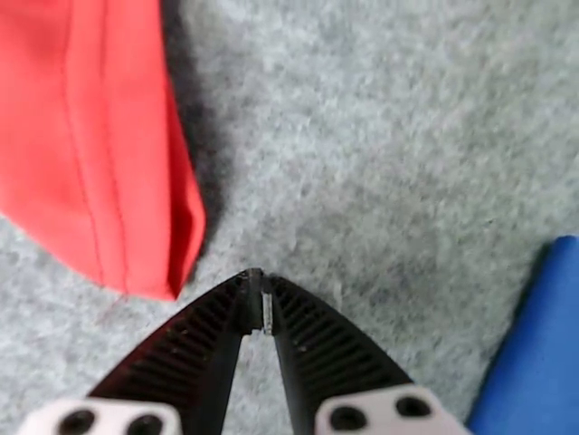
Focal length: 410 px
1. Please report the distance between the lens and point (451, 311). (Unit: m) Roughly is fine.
It's roughly 0.12 m from the lens.
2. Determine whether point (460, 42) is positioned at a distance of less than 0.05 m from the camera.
nope
